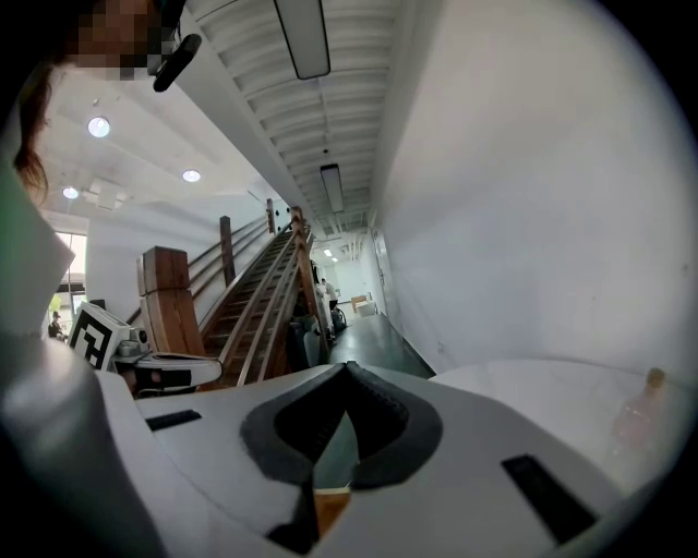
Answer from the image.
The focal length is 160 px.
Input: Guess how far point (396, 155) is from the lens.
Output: Approx. 1216mm.
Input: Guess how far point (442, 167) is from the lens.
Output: Approx. 706mm.
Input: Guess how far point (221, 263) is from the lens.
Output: Approx. 2412mm.
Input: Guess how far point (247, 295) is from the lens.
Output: Approx. 1921mm.
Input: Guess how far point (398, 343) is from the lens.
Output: Approx. 2281mm.
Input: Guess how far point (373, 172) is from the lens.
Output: Approx. 2158mm.
